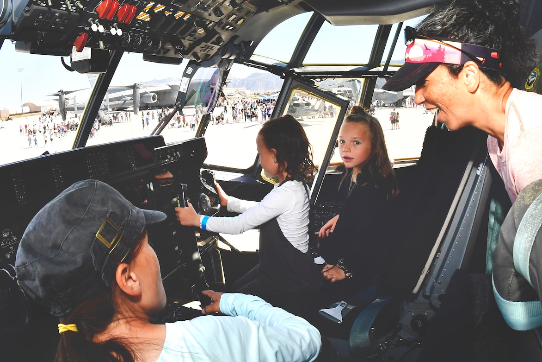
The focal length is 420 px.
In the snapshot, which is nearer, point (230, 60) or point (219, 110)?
point (230, 60)

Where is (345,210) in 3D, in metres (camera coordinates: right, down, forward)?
(0.37, 0.14, 2.05)

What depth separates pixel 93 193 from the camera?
40.8 inches

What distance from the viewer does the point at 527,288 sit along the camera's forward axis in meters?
0.72

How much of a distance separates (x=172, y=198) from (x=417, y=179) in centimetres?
113

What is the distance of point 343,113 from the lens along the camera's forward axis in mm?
1915

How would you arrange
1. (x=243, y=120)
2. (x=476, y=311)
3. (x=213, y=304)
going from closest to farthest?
(x=476, y=311)
(x=213, y=304)
(x=243, y=120)

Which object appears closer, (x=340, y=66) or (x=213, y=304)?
(x=213, y=304)

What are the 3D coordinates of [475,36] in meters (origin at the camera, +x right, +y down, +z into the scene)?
(0.49, -0.34, 0.92)

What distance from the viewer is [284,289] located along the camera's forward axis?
185 cm

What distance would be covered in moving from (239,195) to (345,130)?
0.68 meters

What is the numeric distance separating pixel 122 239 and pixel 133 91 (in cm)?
197

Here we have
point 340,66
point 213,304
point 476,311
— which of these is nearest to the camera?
point 476,311

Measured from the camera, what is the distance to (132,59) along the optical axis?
2412 millimetres

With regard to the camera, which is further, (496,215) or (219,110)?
(219,110)

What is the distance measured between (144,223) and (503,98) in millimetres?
932

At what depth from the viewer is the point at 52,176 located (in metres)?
1.56

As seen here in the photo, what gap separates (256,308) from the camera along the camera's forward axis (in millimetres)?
1246

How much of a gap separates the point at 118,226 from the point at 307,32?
1082 mm

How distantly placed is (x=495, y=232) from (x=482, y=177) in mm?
243

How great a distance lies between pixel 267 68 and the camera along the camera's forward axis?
6.34 feet

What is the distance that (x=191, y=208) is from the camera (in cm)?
202

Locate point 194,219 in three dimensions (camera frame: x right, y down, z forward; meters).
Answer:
(-0.34, 0.17, 2.01)
